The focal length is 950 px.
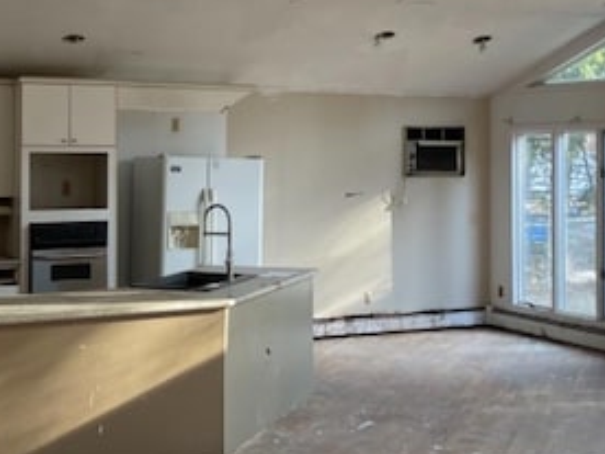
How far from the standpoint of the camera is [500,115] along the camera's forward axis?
878 centimetres

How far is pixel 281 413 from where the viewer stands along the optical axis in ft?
18.8

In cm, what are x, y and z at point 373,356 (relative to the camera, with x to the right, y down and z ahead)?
(56, 100, 757)

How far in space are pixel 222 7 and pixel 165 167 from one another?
1275mm

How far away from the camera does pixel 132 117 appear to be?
7455 mm

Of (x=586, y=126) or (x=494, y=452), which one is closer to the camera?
(x=494, y=452)

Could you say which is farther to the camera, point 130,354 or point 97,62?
point 97,62

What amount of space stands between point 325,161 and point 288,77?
866mm

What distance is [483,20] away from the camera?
7.26m

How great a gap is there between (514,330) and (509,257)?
66cm

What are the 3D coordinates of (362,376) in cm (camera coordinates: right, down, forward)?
(43, 105, 686)

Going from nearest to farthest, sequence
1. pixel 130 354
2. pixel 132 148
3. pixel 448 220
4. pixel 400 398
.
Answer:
pixel 130 354 → pixel 400 398 → pixel 132 148 → pixel 448 220

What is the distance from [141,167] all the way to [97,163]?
34cm

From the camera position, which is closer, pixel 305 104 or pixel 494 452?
pixel 494 452

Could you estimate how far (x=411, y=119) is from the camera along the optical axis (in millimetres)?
8659

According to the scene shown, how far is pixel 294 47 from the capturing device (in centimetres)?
725

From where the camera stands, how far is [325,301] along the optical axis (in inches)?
330

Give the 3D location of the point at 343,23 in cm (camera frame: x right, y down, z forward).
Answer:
(30, -151, 693)

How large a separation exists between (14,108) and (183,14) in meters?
1.44

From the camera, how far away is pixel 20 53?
6.69m

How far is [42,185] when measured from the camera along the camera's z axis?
725 cm

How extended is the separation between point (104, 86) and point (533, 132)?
12.8 feet

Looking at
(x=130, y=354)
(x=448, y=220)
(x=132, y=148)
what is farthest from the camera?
(x=448, y=220)
